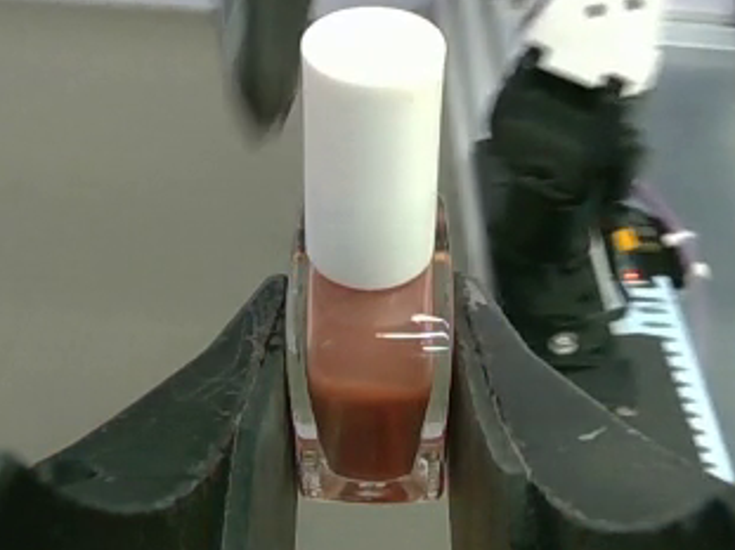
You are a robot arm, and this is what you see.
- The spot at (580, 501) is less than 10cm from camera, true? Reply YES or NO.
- YES.
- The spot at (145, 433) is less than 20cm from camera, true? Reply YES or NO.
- YES.
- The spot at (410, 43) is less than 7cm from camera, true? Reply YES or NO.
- NO.
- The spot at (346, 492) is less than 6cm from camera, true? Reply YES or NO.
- NO.
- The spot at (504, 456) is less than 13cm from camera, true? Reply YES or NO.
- YES.
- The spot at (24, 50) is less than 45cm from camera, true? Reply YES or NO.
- NO.
